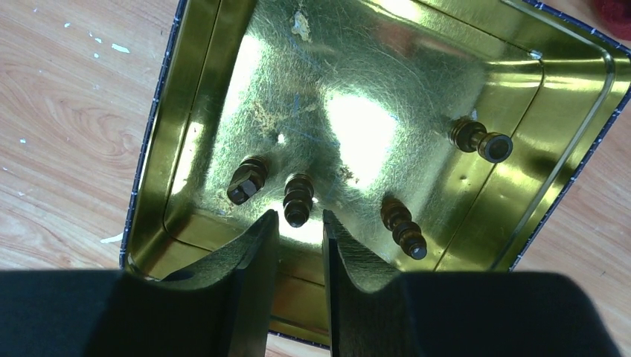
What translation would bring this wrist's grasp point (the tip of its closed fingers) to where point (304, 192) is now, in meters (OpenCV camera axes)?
(0.002, -0.011, 0.019)

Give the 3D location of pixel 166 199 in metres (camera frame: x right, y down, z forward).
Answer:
(-0.082, 0.013, 0.179)

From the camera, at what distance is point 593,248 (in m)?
0.207

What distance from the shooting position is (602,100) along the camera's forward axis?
0.426ft

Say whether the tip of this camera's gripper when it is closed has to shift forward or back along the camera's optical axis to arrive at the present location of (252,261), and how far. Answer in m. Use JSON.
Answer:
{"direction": "back", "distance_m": 0.063}

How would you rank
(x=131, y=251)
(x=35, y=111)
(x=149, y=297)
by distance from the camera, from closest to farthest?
(x=149, y=297)
(x=131, y=251)
(x=35, y=111)

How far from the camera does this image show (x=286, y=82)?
0.168m

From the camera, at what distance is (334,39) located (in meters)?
0.162

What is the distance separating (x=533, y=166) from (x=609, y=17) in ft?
0.264

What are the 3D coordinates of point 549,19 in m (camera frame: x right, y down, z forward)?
(0.092, -0.061, 0.123)

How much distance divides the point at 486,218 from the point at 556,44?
0.298 ft

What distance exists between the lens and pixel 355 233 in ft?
0.649

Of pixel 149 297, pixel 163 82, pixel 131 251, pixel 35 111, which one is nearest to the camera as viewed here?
pixel 149 297

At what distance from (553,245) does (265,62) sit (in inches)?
8.36

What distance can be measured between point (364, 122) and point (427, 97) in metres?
0.036

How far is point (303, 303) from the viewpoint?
0.180 m

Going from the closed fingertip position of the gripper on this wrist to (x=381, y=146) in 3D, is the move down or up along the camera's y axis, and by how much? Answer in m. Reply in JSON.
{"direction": "up", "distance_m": 0.036}

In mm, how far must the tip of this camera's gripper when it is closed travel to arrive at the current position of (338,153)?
50

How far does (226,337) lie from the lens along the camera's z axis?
6.2 centimetres

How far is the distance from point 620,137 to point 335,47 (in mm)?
174

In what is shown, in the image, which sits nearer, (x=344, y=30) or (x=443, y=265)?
(x=344, y=30)

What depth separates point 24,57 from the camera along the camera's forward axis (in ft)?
0.533

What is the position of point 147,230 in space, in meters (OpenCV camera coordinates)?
(-0.084, 0.027, 0.163)

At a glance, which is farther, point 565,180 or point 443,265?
point 443,265

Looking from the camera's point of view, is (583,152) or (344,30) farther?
(344,30)

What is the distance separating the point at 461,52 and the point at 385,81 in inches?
1.63

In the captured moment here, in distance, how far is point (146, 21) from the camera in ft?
0.521
